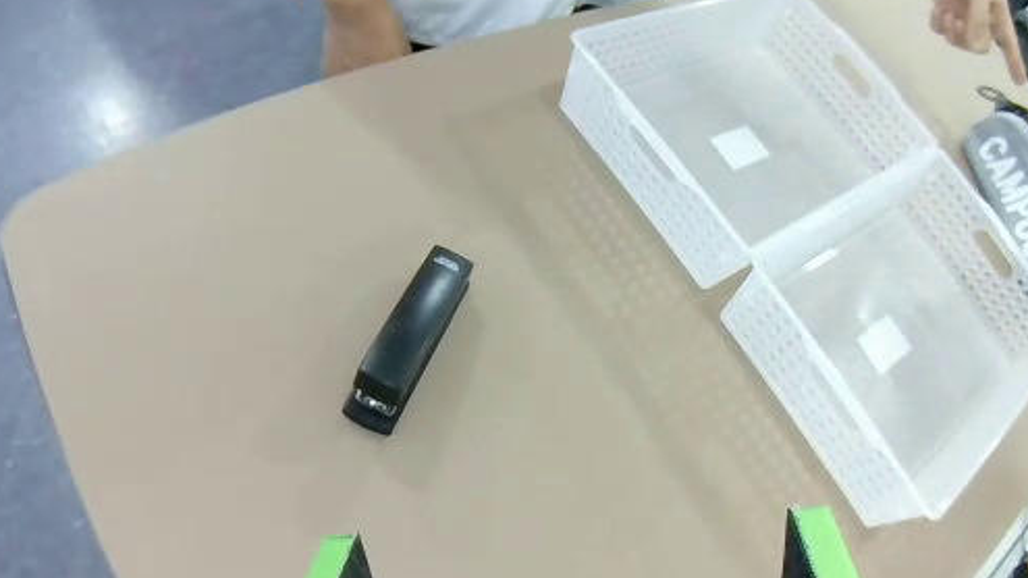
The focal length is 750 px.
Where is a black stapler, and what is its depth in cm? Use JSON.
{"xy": [393, 364], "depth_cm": 40.9}
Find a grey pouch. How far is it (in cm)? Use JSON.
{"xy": [1022, 173], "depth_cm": 66.5}
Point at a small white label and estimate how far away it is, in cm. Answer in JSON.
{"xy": [883, 344], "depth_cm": 57.0}
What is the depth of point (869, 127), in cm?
64.3
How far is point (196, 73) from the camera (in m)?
1.647
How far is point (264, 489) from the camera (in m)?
0.413
